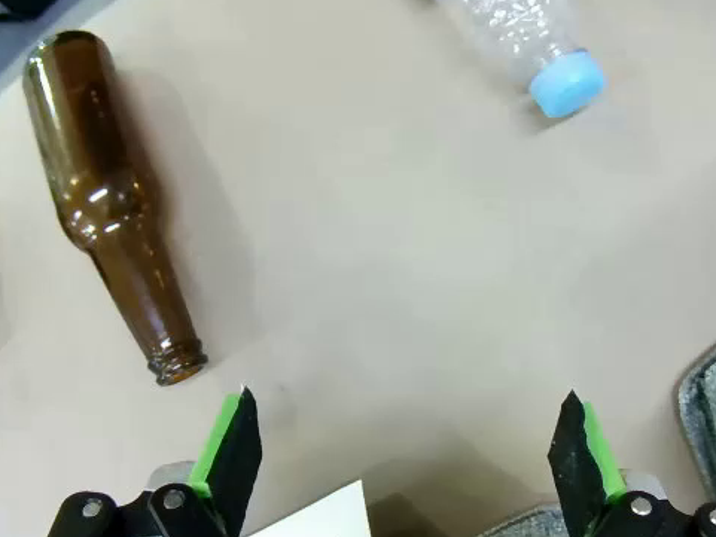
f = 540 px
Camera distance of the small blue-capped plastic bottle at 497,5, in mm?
216 millimetres.
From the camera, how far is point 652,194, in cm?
22.7 centimetres.
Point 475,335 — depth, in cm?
23.5 centimetres.
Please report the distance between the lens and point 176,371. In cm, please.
22.6 centimetres.
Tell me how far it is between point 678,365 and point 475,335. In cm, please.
9.8 centimetres.
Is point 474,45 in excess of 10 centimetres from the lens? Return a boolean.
True
